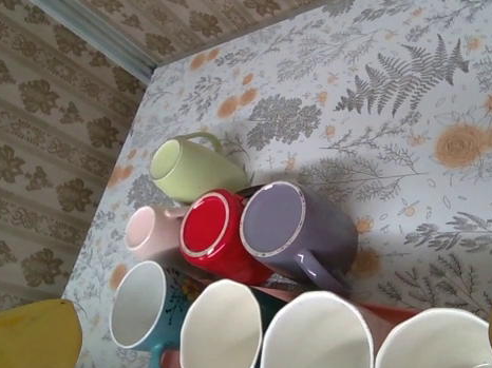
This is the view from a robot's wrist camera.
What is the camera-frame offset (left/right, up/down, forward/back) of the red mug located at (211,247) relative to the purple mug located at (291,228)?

Left 76 millimeters, down 26 millimeters, forward 48 millimeters

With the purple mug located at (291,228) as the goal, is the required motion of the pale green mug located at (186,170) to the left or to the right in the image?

Right

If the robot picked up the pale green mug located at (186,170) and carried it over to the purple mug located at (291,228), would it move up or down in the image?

Down

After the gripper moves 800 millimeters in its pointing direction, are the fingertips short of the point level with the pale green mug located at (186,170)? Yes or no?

No

